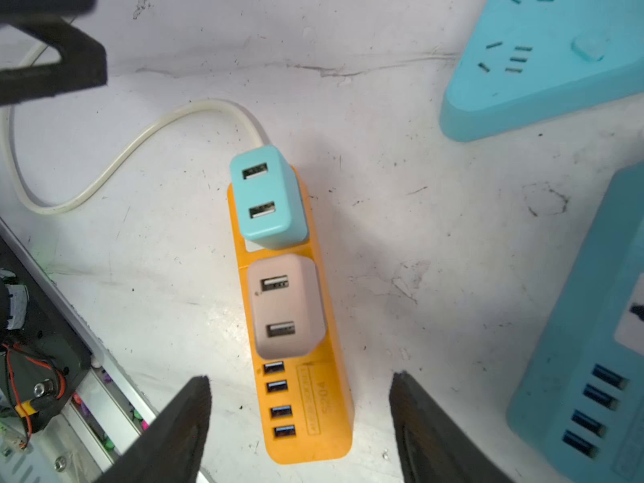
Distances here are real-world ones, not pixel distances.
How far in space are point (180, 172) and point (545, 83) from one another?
0.797 ft

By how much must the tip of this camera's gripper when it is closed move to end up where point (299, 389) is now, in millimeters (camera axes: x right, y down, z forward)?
(-3, 29, 57)

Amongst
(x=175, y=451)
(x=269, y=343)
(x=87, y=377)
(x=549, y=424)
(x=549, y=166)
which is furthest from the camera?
(x=87, y=377)

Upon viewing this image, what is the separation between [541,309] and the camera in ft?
0.561

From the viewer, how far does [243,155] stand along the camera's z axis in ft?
0.409

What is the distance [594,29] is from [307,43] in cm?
17.0

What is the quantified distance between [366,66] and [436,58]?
48 millimetres

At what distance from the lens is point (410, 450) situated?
74 millimetres

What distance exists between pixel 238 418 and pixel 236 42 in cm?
27.8

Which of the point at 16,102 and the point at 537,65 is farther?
the point at 537,65

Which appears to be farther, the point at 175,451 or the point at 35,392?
the point at 35,392

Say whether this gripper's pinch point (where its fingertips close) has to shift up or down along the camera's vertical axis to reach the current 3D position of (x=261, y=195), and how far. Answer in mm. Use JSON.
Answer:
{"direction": "up", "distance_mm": 68}

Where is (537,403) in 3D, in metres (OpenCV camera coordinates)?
(0.108, 0.076, 0.150)

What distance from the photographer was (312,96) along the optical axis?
207mm

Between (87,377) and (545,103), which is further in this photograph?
(87,377)

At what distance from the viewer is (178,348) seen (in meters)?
0.196

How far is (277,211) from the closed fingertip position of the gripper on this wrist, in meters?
0.066

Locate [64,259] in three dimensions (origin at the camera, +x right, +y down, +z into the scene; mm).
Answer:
(-228, 15, 220)

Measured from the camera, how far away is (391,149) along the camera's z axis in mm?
194

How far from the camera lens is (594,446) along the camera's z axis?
0.441ft

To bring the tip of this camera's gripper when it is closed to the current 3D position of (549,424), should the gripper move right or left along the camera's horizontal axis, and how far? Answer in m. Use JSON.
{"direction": "right", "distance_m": 0.115}

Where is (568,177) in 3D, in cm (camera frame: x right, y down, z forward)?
(14.7, -3.6, 17.8)

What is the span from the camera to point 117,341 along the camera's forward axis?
0.203m

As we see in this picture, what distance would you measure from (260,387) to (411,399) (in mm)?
104

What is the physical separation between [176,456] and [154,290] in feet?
0.532

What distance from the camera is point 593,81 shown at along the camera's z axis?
0.147 metres

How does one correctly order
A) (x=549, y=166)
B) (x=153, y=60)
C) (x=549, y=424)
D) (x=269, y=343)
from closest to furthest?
(x=269, y=343)
(x=549, y=424)
(x=549, y=166)
(x=153, y=60)
